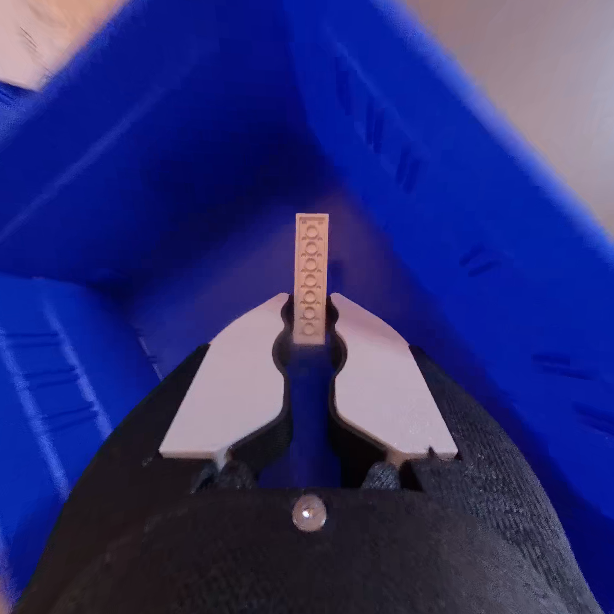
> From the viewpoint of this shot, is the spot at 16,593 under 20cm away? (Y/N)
Y.
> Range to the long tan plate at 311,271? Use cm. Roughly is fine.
13
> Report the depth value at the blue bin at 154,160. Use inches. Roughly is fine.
6
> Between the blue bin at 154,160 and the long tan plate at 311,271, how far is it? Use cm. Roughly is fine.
10
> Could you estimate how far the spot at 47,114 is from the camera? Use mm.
117
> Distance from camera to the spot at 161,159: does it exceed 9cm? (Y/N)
Y.
